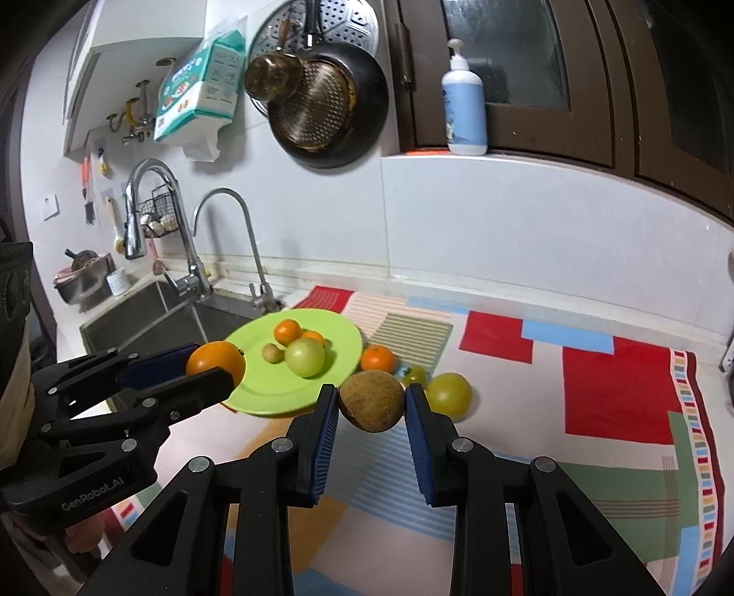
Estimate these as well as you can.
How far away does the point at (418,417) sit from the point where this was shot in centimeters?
9.5 centimeters.

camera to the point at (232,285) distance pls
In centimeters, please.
65.4 centimeters.

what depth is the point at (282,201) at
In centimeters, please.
51.1 centimeters.

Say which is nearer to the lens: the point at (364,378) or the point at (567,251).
The point at (364,378).

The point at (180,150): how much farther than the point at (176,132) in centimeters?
17.9 centimeters.

